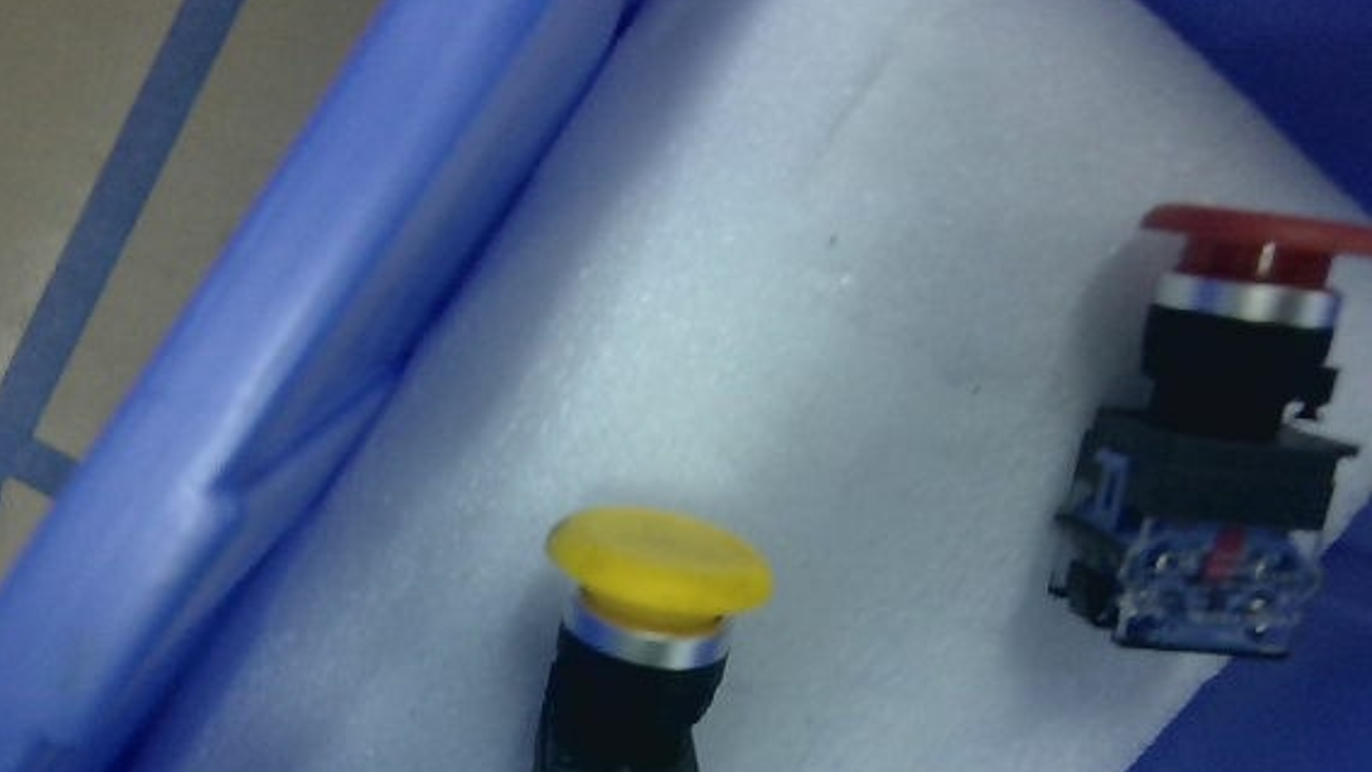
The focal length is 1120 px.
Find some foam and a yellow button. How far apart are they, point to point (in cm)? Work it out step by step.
Foam: pixel (816, 289), depth ≈ 20.2 cm
Yellow button: pixel (664, 572), depth ≈ 17.3 cm
Gap in the image plane ≈ 5.8 cm
Depth gap = 20.2 - 17.3 = 2.9 cm
Straight-line distance = √(gap in the image plane² + depth gap²) = √(5.8² + 2.9²) = 6.5 cm
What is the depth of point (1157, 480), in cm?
19.0
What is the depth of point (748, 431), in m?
0.21
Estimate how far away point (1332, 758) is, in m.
0.20
